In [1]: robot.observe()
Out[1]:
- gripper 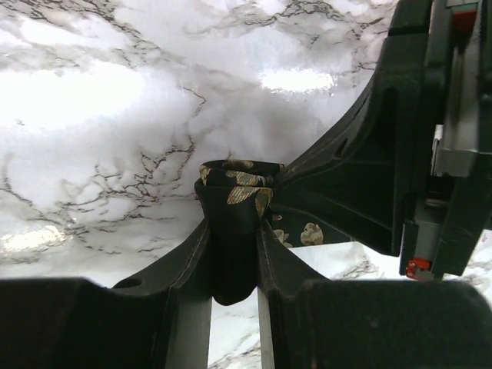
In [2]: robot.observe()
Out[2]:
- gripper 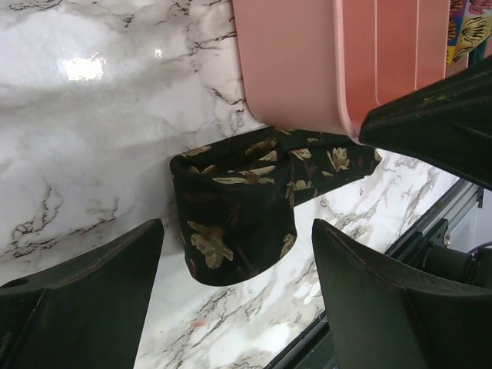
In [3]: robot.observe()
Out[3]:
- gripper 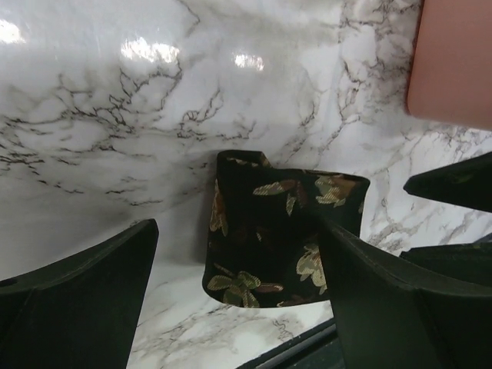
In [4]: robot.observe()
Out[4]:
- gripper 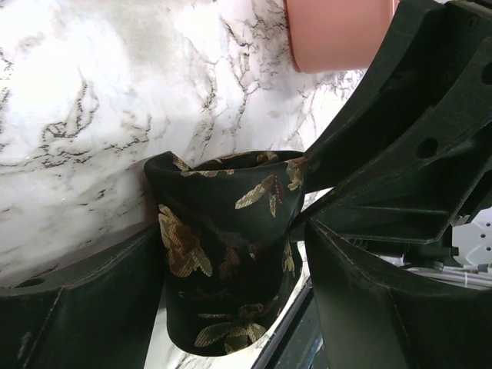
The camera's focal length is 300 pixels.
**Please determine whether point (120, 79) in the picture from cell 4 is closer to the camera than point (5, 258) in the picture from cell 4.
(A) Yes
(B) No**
(B)

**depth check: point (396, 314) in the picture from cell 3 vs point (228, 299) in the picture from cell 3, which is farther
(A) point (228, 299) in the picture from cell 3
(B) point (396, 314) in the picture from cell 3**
(A)

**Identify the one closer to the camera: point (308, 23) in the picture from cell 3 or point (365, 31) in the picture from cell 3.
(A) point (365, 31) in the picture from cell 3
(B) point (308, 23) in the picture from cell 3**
(B)

